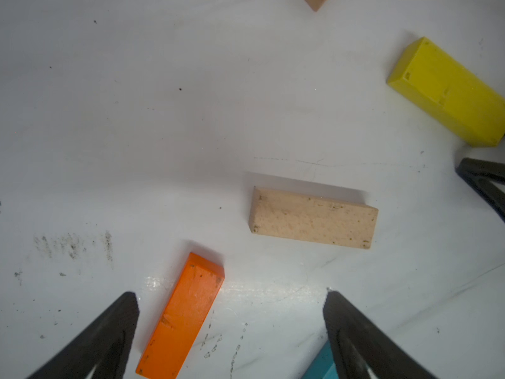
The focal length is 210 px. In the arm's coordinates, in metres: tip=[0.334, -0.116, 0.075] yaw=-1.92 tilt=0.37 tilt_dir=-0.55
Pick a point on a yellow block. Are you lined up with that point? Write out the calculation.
Yellow block: at (429, 78)
Going straight down, the gripper lands at: (225, 247)
Gap right in the picture ≈ 0.134 m
Gap up in the picture ≈ 0.108 m
Picture right, in the arm's axes = (cos(yaw), sin(yaw)) = (cos(-1.92), sin(-1.92)) = (-0.342, -0.940)
Picture up, in the arm's axes = (-sin(yaw), cos(yaw)) = (0.940, -0.342)
Move = gap right × picture right + gap up × picture up = 0.134 × (-0.342, -0.940) + 0.108 × (0.940, -0.342) = (0.056, -0.163) m
Goal = tip + move = (0.334, -0.116) + (0.056, -0.163) = (0.390, -0.279) m
Length of the move = √(0.056² + (-0.163)²) = 0.172 m
Lined up (within 0.02 m)? 0.172 ≥ 0.02, so no
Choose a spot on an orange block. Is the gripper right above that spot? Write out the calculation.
Orange block: at (202, 277)
Going straight down, the gripper lands at: (225, 247)
Gap right in the picture ≈ -0.017 m
Gap up in the picture ≈ -0.015 m
Picture right, in the arm's axes = (cos(yaw), sin(yaw)) = (cos(-1.92), sin(-1.92)) = (-0.342, -0.940)
Picture up, in the arm's axes = (-sin(yaw), cos(yaw)) = (0.940, -0.342)
Move = gap right × picture right + gap up × picture up = -0.017 × (-0.342, -0.940) + (-0.015) × (0.940, -0.342) = (-0.008, 0.021) m
Goal = tip + move = (0.334, -0.116) + (-0.008, 0.021) = (0.326, -0.095) m
Length of the move = √((-0.008)² + 0.021²) = 0.022 m
Lined up (within 0.02 m)? 0.022 ≥ 0.02, so no
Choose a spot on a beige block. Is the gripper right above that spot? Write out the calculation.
Beige block: at (288, 215)
Going straight down, the gripper lands at: (225, 247)
Gap right in the picture ≈ 0.043 m
Gap up in the picture ≈ 0.025 m
Picture right, in the arm's axes = (cos(yaw), sin(yaw)) = (cos(-1.92), sin(-1.92)) = (-0.342, -0.940)
Picture up, in the arm's axes = (-sin(yaw), cos(yaw)) = (0.940, -0.342)
Move = gap right × picture right + gap up × picture up = 0.043 × (-0.342, -0.940) + 0.025 × (0.940, -0.342) = (0.009, -0.049) m
Goal = tip + move = (0.334, -0.116) + (0.009, -0.049) = (0.343, -0.165) m
Length of the move = √(0.009² + (-0.049)²) = 0.050 m
Lined up (within 0.02 m)? 0.050 ≥ 0.02, so no
